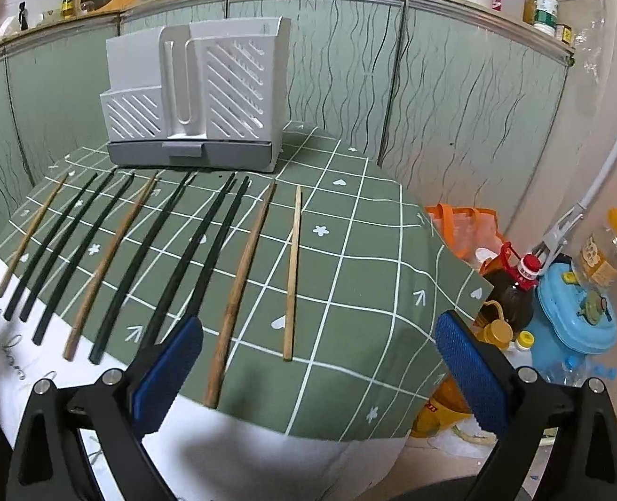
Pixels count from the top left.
> From the camera, how far is the surface at (269, 45)? (in inches)
Roughly 9.0 in.
> Say the depth of the surface at (263, 481). (in inches)
Approximately 4.6 in.
> How far off is the surface at (190, 270) from whoever took this picture? (in inches)
The surface at (190, 270) sits about 8.4 in away.
